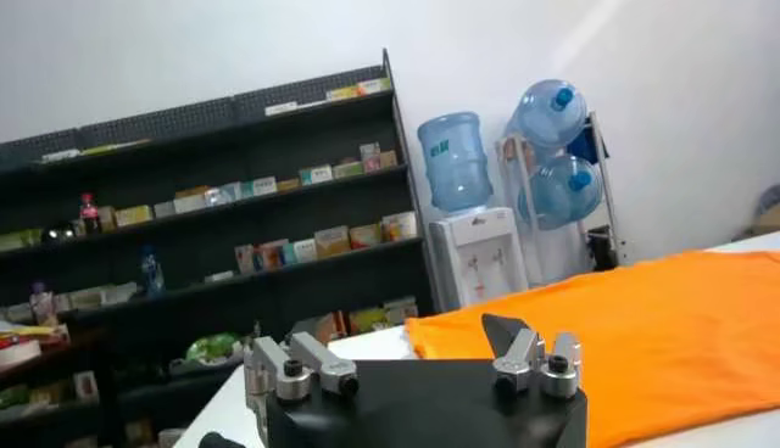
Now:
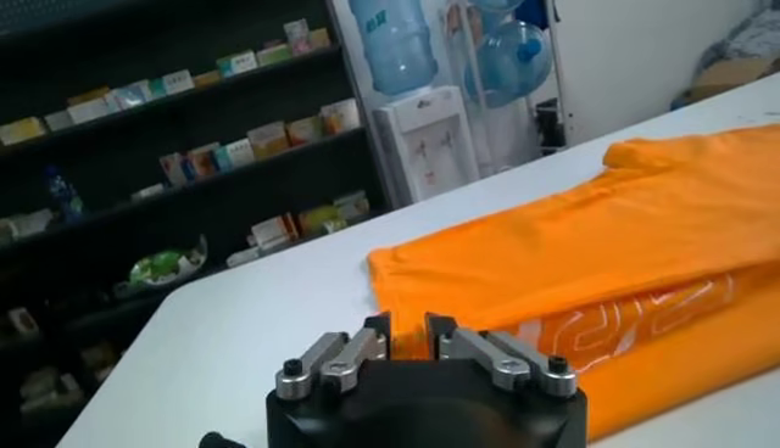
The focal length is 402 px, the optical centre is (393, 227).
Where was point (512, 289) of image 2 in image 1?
hidden
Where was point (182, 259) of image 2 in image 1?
[236, 344]
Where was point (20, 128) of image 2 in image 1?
[134, 213]
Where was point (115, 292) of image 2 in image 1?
[169, 368]
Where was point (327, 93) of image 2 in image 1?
[389, 205]
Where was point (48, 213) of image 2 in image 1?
[133, 286]
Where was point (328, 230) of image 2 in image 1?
[376, 329]
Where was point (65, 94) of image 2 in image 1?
[174, 188]
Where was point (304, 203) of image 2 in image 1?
[355, 303]
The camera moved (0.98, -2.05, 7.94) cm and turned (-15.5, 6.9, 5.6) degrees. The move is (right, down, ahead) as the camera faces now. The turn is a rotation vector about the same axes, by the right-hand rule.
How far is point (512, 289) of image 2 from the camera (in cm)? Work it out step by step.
Same point in image 1: hidden, so can't triangulate
Estimated depth: about 33.8 cm
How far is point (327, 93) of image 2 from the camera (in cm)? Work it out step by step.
Same point in image 1: (389, 205)
Lens distortion: small
Corrected for the turn = (389, 205) rotated by (15.5, -6.9, -5.6) degrees = (331, 94)
Disparity in x = 331 - 327 = 4 px, too small to triangulate
Estimated depth: about 173.2 cm
